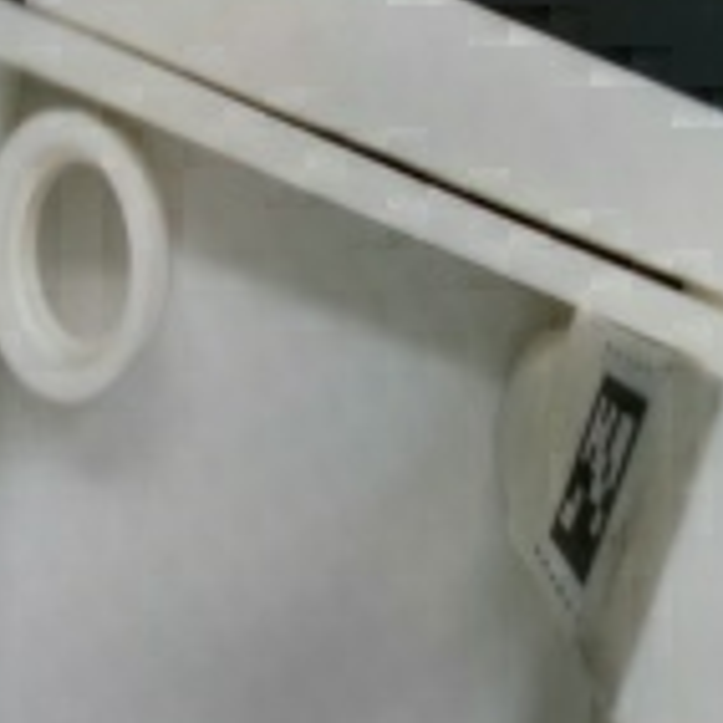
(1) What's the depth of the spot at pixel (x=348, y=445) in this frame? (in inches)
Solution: About 7.7 inches
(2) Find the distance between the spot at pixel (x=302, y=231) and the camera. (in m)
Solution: About 0.192 metres
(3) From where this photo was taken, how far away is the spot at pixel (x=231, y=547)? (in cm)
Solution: About 19.6 centimetres
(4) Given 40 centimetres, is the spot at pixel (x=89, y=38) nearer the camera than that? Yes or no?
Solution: Yes
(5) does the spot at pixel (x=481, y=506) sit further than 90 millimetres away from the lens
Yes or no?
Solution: Yes
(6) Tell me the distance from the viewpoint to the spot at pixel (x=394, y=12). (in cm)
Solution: About 16.5 centimetres
